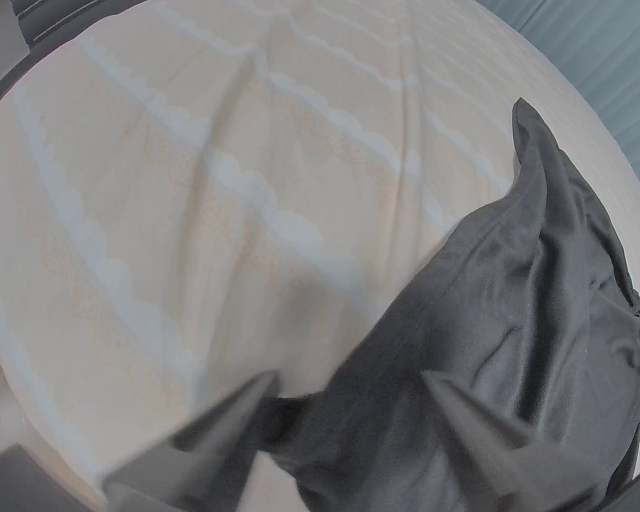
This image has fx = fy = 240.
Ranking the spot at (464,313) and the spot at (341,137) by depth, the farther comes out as the spot at (341,137).
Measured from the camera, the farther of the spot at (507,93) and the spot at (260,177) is the spot at (507,93).
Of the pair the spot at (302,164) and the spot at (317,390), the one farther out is the spot at (302,164).
